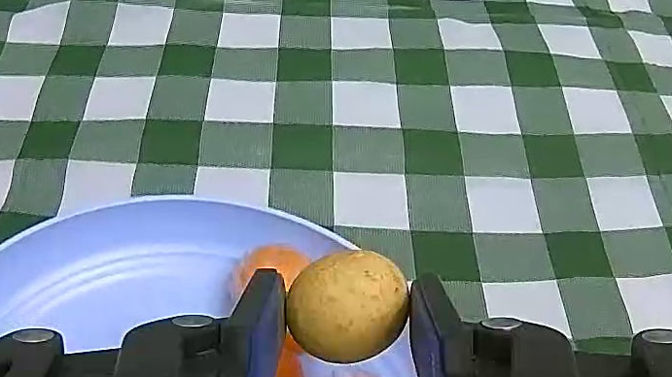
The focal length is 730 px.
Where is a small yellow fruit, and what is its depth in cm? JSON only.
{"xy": [346, 308], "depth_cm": 13.4}
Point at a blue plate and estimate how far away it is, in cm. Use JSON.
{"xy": [98, 273], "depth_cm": 27.1}
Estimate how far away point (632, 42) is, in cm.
42.1
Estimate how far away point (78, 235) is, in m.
0.27
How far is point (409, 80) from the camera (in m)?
0.38
